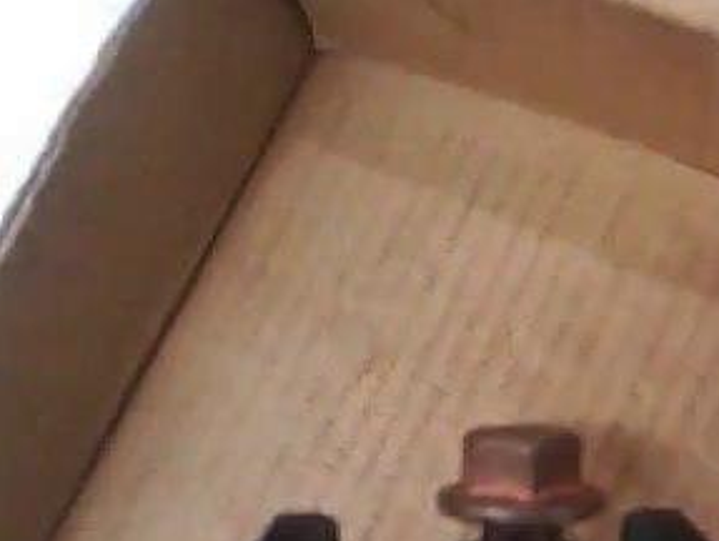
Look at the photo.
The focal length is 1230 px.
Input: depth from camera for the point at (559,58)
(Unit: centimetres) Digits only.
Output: 16.7
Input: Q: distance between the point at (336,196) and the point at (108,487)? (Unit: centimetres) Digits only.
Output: 5.6
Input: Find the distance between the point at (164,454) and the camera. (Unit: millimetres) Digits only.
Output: 189
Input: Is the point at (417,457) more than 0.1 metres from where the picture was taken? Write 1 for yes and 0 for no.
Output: 1
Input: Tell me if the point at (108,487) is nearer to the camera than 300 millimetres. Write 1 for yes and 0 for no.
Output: 1
